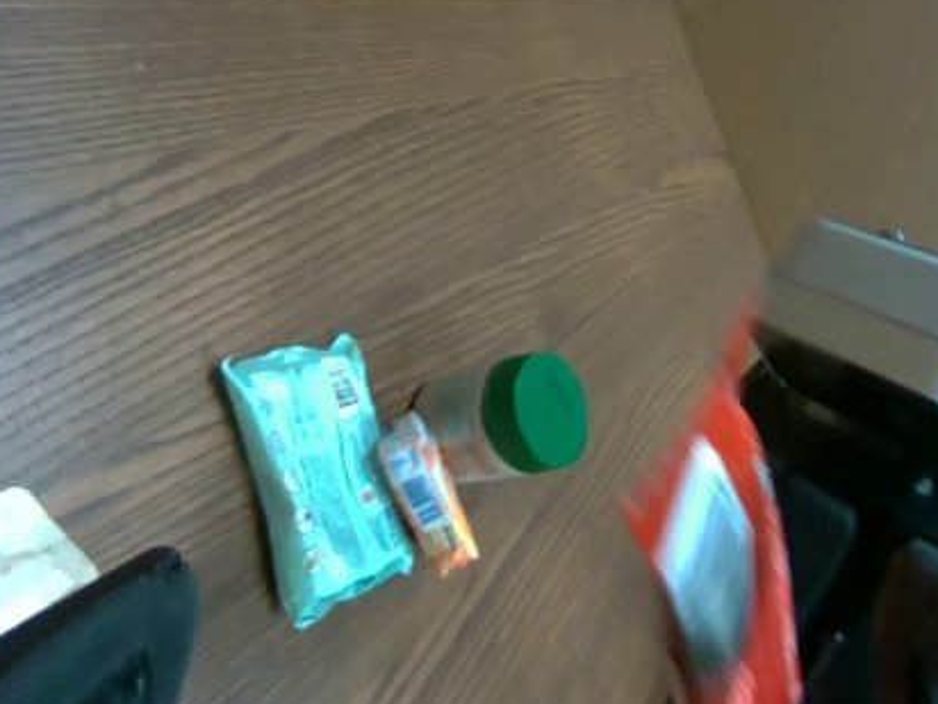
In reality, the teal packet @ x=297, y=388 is 5.8 centimeters wide.
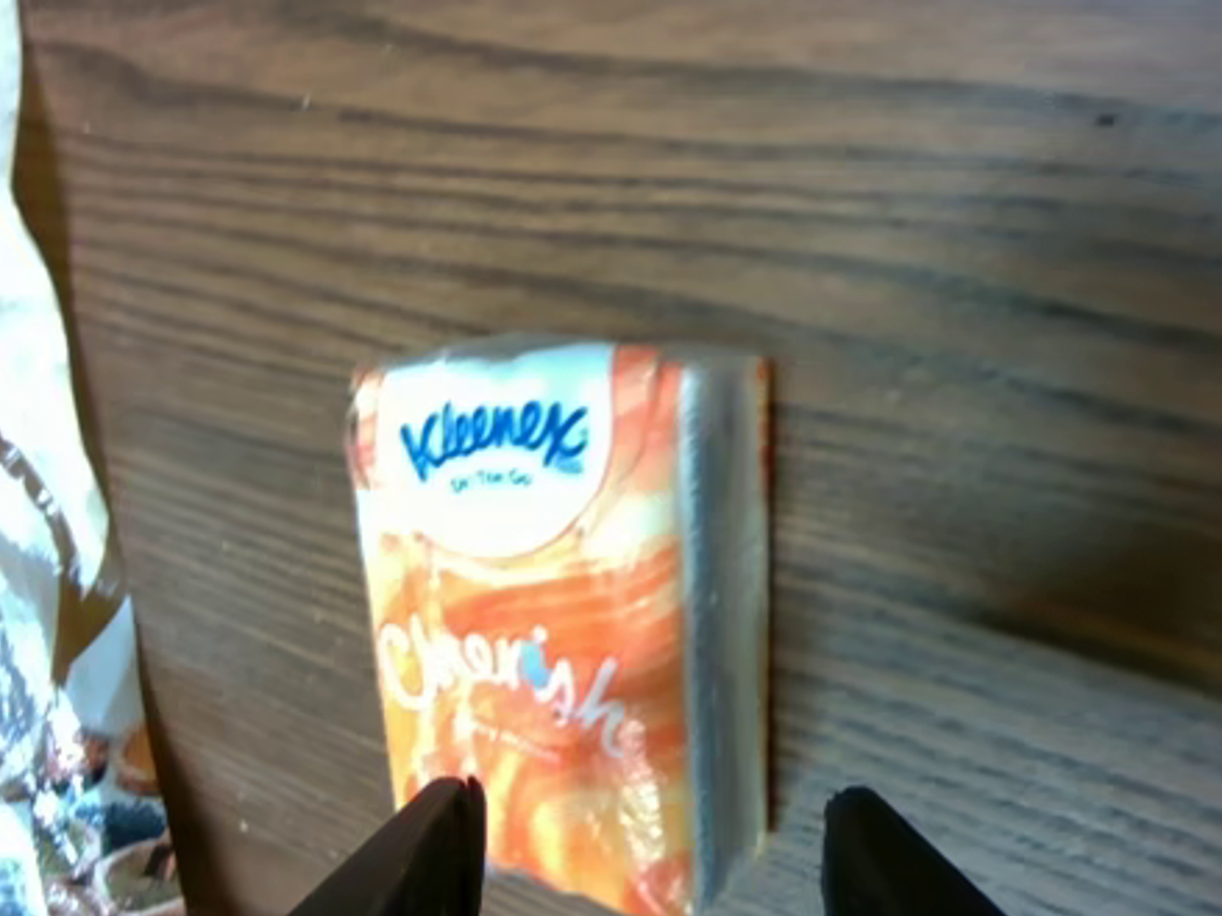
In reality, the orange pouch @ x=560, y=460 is 5.5 centimeters wide.
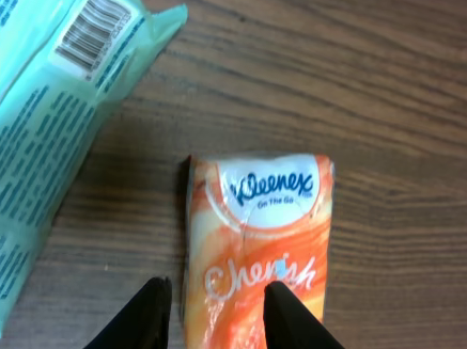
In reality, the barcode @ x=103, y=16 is 1.3 centimeters wide.
